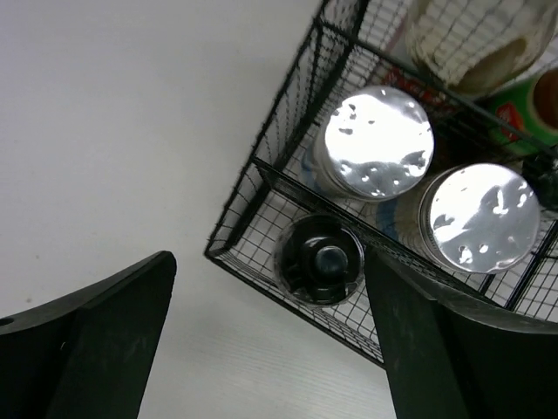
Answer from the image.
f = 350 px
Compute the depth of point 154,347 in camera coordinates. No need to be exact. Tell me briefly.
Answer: Measured from the camera, point 154,347 is 13 cm away.
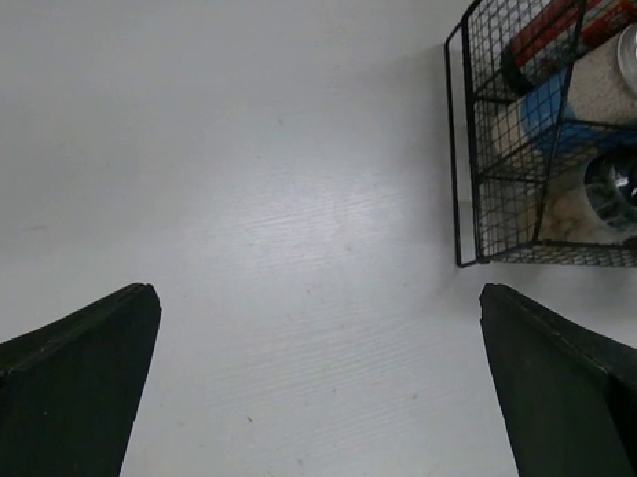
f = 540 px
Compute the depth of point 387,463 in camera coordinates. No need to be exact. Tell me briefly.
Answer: Measured from the camera, point 387,463 is 42 cm away.
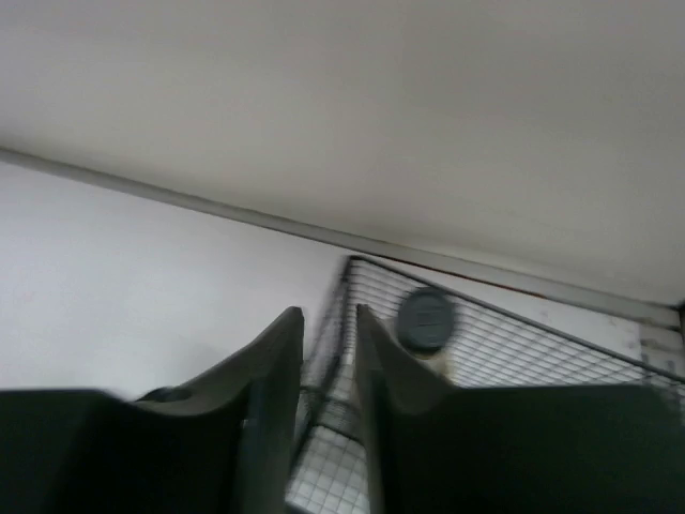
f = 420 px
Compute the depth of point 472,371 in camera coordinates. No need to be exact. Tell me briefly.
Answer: Measured from the camera, point 472,371 is 47 cm away.
